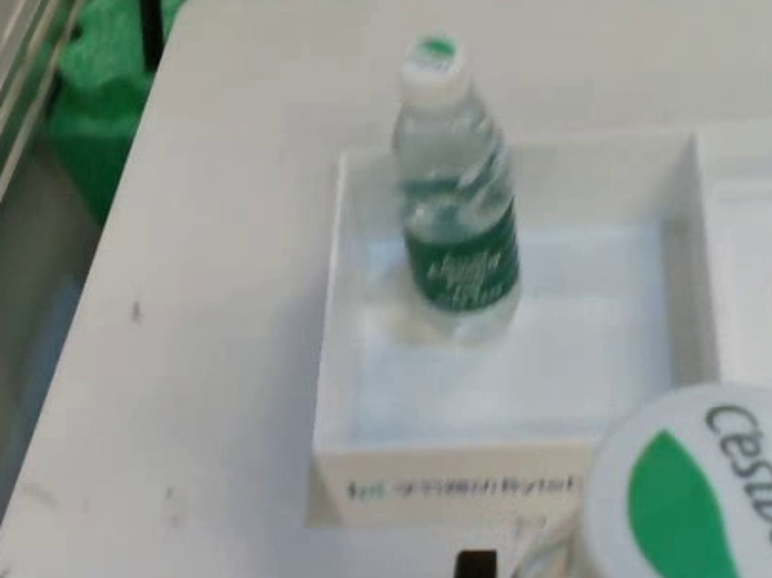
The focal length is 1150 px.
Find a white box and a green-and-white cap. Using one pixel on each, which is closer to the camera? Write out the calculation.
White box: at (645, 265), depth ≈ 67.0 cm
Green-and-white cap: at (434, 78), depth ≈ 50.5 cm
Compare the depths: 50.5 < 67.0
Answer: green-and-white cap
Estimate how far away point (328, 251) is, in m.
0.71
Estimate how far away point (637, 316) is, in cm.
65.1
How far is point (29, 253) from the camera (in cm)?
104.4
